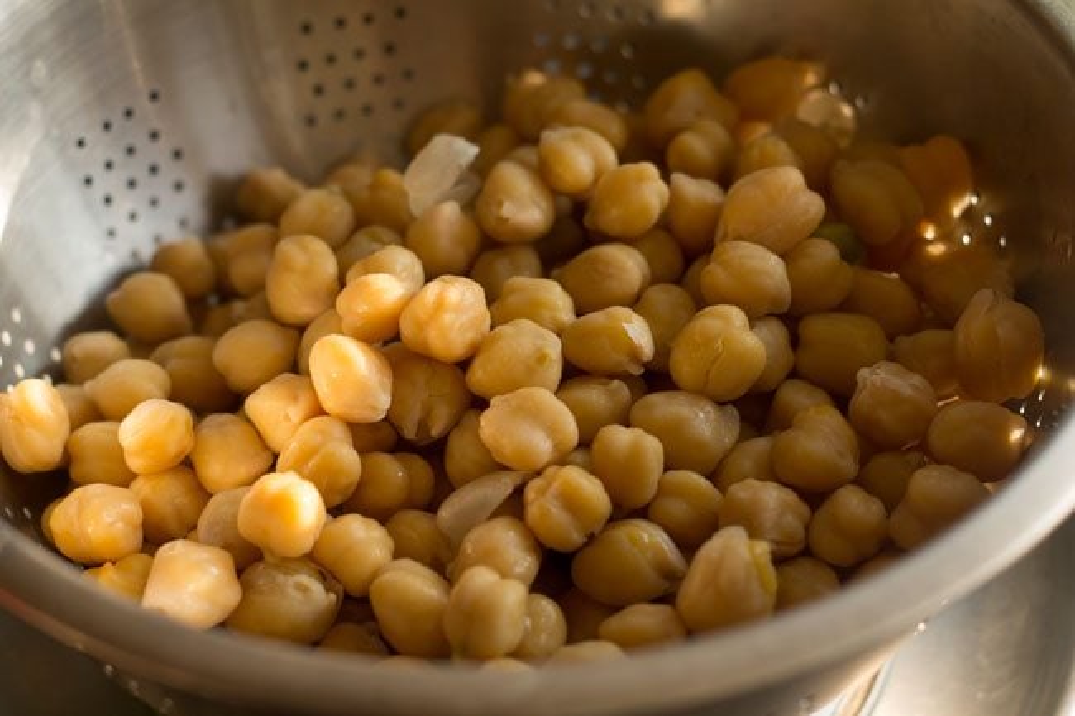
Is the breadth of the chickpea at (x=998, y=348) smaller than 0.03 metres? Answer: yep
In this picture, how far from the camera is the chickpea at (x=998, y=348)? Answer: about 26.0 centimetres
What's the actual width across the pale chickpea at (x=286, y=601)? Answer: about 1.0 centimetres
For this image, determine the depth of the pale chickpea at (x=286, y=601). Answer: about 25.0 centimetres
